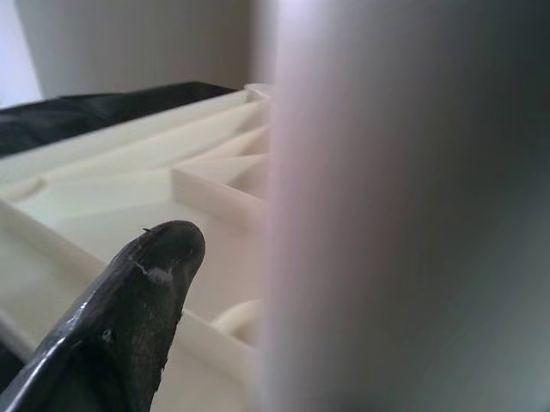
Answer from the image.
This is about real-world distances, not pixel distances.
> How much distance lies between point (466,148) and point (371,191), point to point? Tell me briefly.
They're about 0.019 metres apart.
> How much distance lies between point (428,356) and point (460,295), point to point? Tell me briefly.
They're about 0.016 metres apart.
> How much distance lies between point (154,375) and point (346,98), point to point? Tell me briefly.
They're about 0.066 metres apart.
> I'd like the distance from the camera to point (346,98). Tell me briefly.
0.071 metres.
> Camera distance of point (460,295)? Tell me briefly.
The camera is 0.066 metres from point (460,295).
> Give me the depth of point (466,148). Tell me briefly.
Roughly 0.059 metres from the viewpoint.
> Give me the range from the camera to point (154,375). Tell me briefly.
Approximately 0.065 metres.
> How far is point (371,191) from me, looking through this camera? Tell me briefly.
Roughly 0.070 metres.
